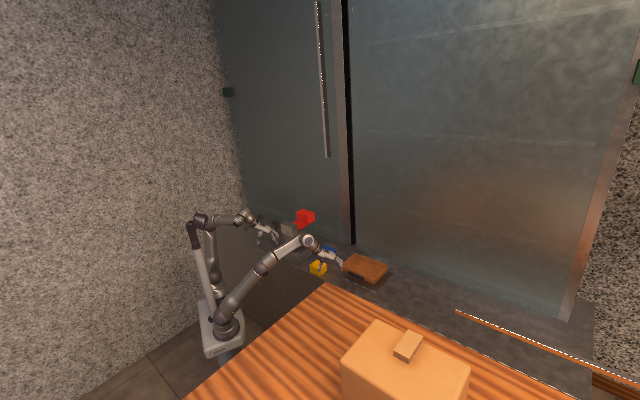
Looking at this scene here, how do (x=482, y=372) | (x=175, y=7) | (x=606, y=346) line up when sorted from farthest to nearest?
(x=175, y=7) → (x=606, y=346) → (x=482, y=372)

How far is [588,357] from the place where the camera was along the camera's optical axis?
4.448ft

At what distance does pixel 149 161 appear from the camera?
7.988ft

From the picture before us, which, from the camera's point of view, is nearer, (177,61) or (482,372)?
(482,372)

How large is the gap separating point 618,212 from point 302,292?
2037mm

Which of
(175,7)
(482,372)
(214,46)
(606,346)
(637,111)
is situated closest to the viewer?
(482,372)

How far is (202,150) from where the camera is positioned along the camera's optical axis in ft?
9.050

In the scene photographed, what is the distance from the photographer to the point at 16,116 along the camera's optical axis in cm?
181.9

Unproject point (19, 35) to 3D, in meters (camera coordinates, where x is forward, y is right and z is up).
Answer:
(1.764, -1.764, 0.966)

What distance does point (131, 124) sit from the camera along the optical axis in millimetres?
2287

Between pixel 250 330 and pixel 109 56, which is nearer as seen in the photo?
pixel 109 56

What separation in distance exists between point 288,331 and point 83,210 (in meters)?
1.780

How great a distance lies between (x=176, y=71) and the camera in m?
2.457

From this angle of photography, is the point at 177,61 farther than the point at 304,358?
Yes

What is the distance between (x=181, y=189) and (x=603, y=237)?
3.110m

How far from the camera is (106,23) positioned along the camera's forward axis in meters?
2.057

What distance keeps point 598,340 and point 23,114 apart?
13.158ft

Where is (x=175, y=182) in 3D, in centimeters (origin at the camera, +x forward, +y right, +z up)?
(262.8, -126.3, 15.3)

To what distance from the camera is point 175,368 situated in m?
2.572

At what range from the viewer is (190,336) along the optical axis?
288.8 cm

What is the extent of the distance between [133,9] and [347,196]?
204.5 cm

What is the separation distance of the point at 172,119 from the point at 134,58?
0.491 meters

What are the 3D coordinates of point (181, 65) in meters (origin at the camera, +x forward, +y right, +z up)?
(2.477, -1.142, 1.109)
